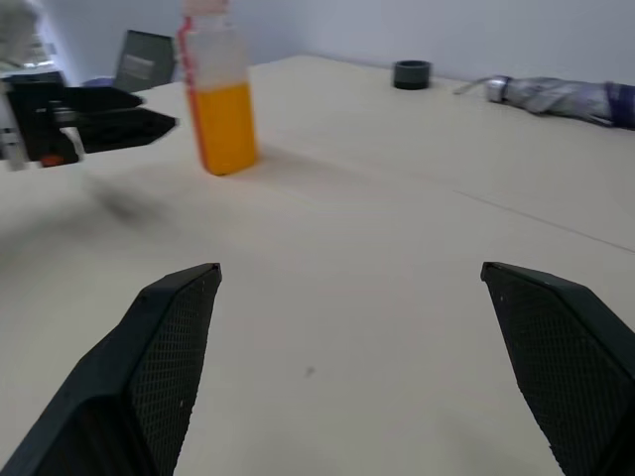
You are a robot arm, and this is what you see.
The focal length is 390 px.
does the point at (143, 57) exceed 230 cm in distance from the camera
no
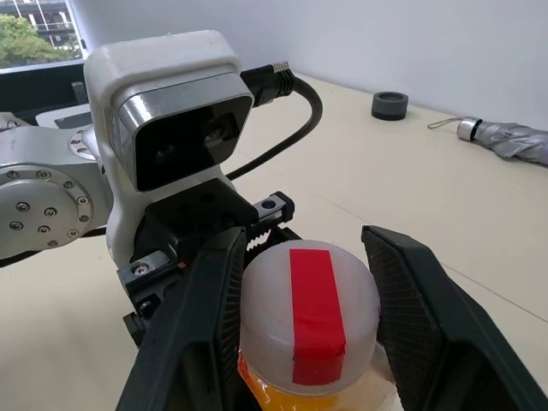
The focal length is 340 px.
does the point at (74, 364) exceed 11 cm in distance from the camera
yes
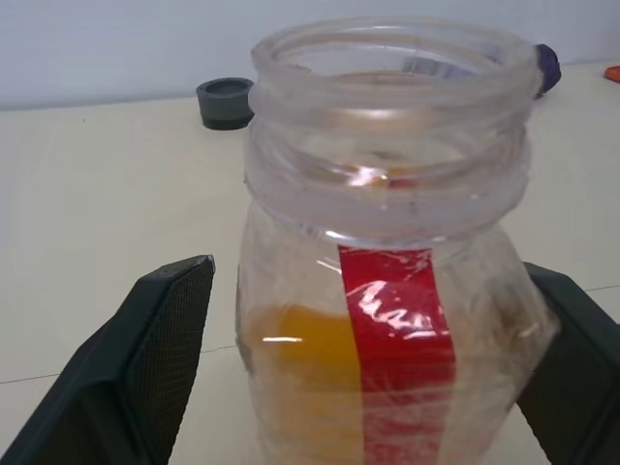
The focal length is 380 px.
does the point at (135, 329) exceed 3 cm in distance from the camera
yes
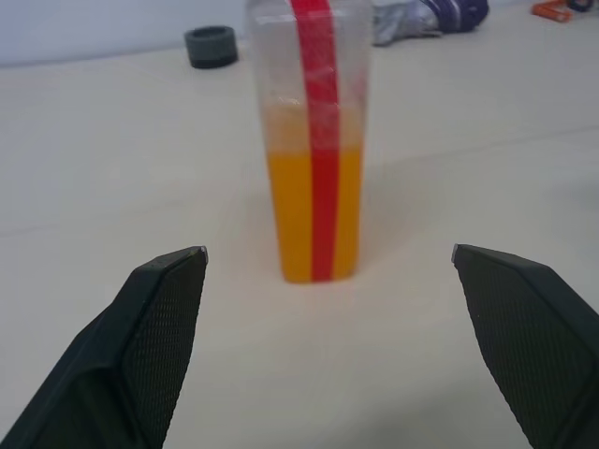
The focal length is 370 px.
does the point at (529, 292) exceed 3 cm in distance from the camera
yes
